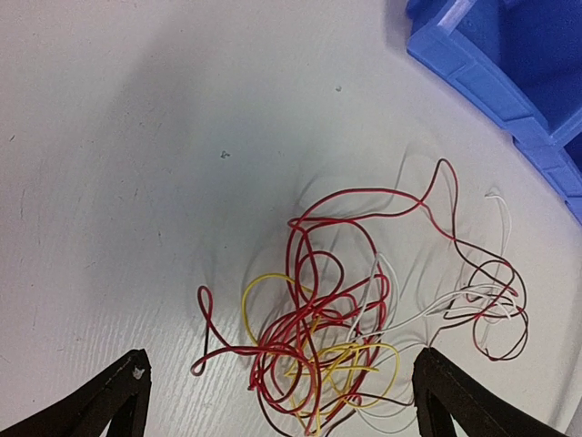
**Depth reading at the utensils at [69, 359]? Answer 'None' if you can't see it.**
None

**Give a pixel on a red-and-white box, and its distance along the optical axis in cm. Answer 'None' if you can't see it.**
None

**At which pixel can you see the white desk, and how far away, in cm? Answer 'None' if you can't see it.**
[109, 137], 15.3 cm

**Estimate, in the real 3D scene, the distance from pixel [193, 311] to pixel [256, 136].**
10.7 cm

